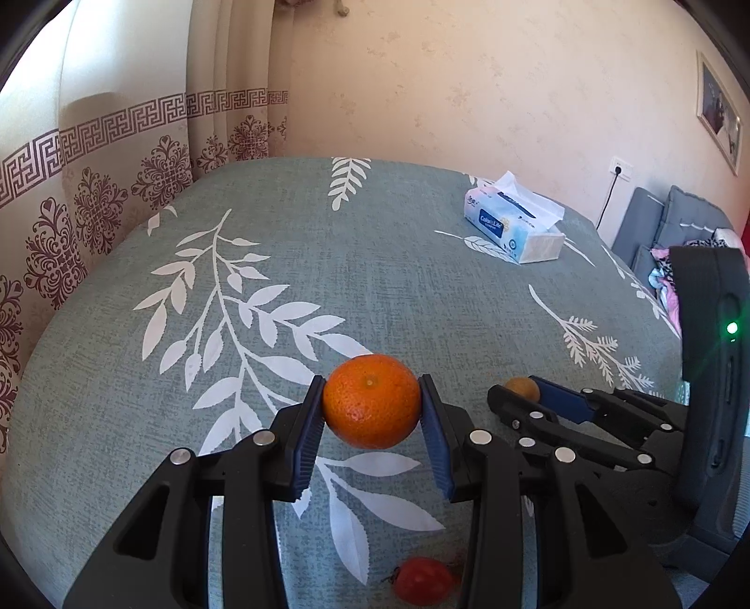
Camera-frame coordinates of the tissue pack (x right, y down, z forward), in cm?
17.2, -9.8, 29.5
